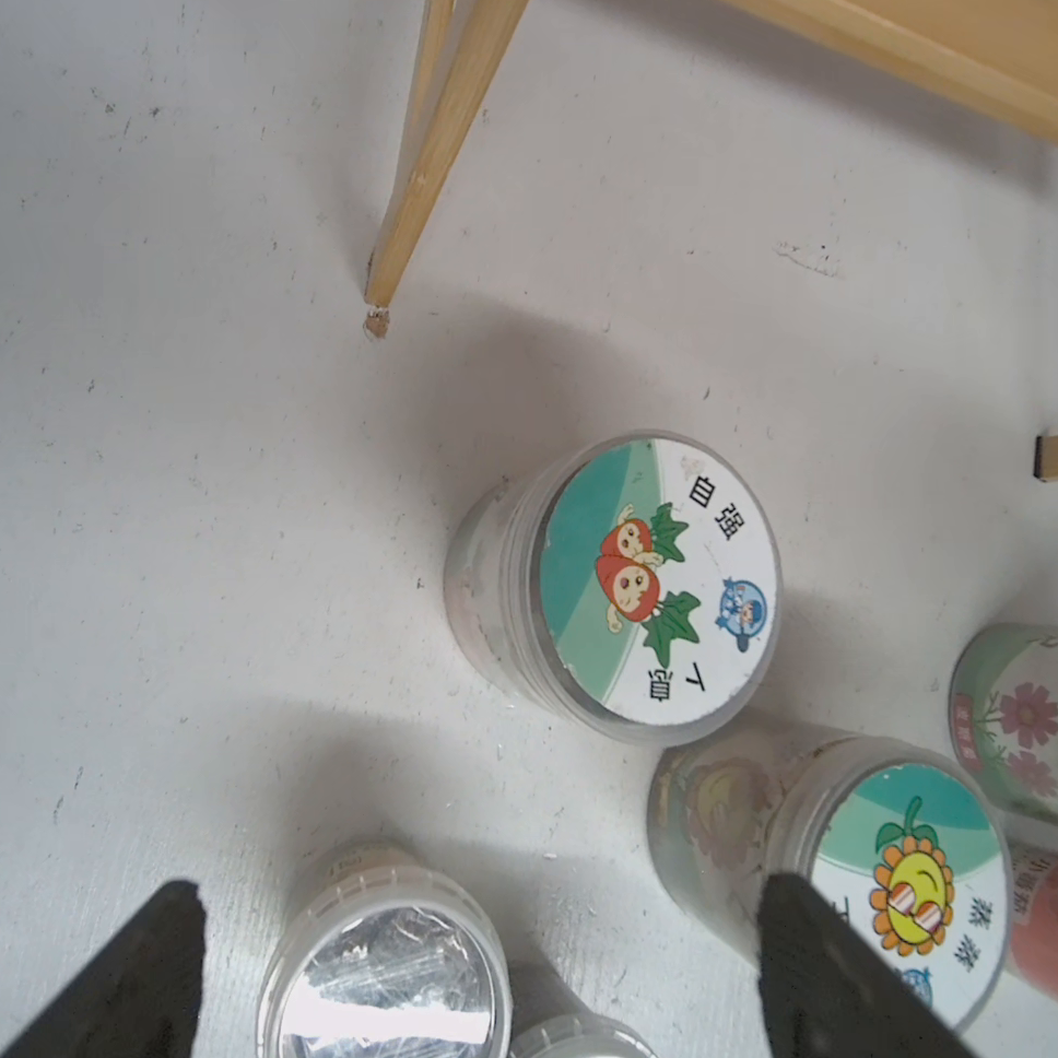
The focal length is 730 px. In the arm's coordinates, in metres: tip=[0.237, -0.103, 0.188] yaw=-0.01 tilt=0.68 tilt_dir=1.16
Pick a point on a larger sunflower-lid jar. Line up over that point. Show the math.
Larger sunflower-lid jar: at (846, 809)
Spot straight below the gripper: (304, 706)
Offset right in the image ≈ 0.149 m
Offset up in the image ≈ -0.023 m
Image right, in the arm's axes = (cos(yaw), sin(yaw)) = (cos(-0.01), sin(-0.01)) = (1.000, -0.010)
Image up, in the arm's axes = (-sin(yaw), cos(yaw)) = (0.010, 1.000)
Move = offset right * image right + offset up * image up = 0.149 * (1.000, -0.010) + (-0.023) * (0.010, 1.000) = (0.149, -0.024) m
Target = tip + move = (0.237, -0.103) + (0.149, -0.024) = (0.386, -0.127) m
Length of the move = sqrt(0.149^2 + (-0.024)^2) = 0.151 m
Lined up before moving (within 0.02 m)? 0.151 >= 0.02, so no
